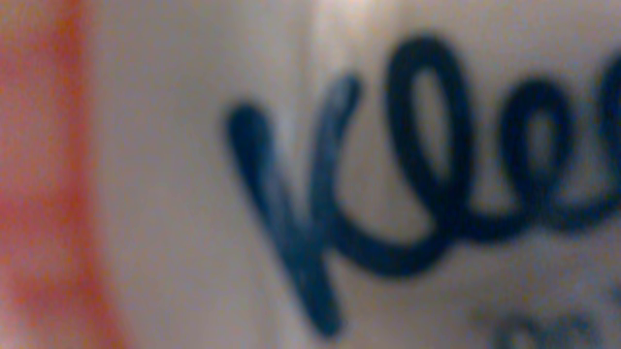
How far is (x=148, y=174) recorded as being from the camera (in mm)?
141

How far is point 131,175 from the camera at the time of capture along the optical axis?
0.141 meters

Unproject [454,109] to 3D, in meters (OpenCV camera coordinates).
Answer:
(0.067, -0.031, 0.146)

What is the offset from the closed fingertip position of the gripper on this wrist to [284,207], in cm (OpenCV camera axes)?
(-1.1, -1.9, 5.1)

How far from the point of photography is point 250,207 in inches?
5.71

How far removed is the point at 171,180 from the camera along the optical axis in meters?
0.142

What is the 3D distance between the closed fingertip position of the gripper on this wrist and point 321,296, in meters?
0.059

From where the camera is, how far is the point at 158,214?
14.2 cm

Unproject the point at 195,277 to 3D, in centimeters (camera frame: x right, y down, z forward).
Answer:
(-5.3, 4.7, 14.4)

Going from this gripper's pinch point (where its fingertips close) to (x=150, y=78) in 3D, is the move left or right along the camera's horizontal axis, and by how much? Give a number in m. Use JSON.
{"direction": "left", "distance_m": 0.068}

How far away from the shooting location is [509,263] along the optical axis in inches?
5.70

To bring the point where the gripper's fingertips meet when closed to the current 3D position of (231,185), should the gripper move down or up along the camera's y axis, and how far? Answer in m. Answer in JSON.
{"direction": "up", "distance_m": 0.029}

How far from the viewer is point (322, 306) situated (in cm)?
14.9

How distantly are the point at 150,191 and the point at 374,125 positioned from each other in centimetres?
10.6

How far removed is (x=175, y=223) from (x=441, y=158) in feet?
0.419

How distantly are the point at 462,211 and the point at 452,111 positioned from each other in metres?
0.048

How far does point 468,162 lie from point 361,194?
53 mm

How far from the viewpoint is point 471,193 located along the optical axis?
15.0cm

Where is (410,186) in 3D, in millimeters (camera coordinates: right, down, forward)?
(48, 5, 151)

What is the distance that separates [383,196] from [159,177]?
10.4 cm

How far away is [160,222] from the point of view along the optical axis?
0.142 metres

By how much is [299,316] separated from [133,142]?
0.110 metres
